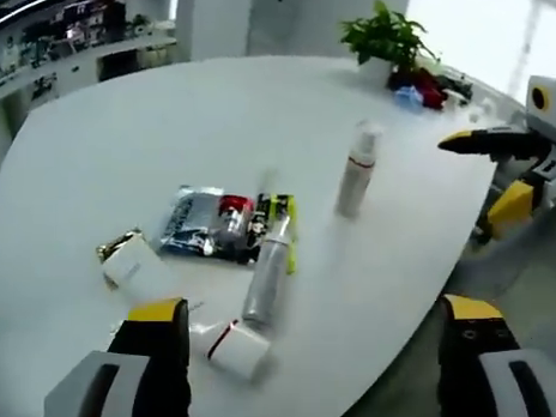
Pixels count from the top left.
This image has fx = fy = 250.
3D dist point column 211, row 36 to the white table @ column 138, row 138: 252 cm.
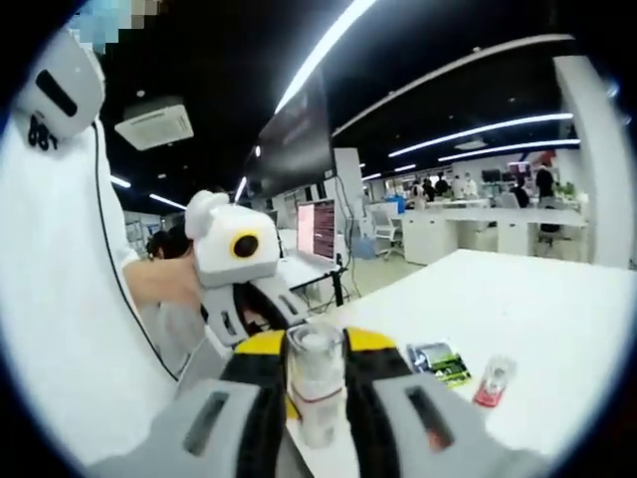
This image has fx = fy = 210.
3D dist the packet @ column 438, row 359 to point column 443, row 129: 501 cm.
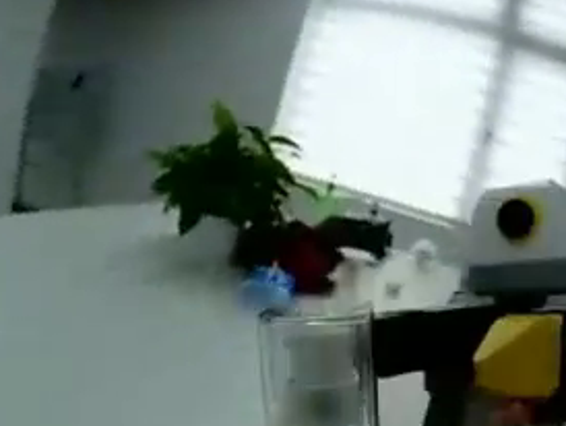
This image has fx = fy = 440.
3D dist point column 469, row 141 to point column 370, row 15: 88 cm.
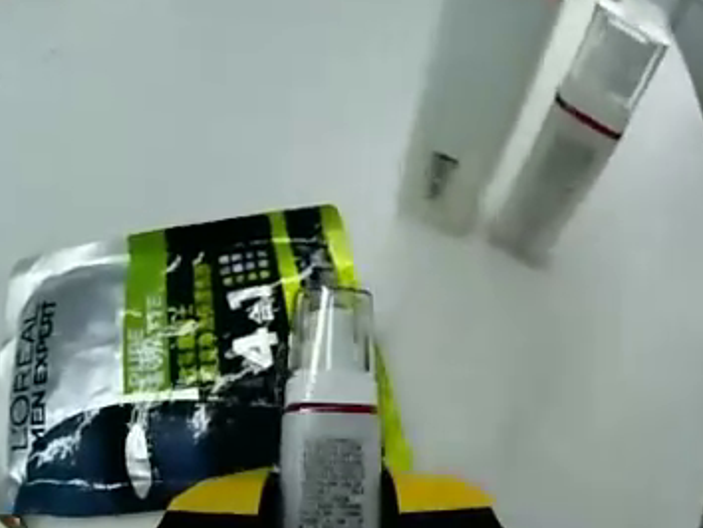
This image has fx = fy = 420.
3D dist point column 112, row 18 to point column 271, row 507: 45 cm.
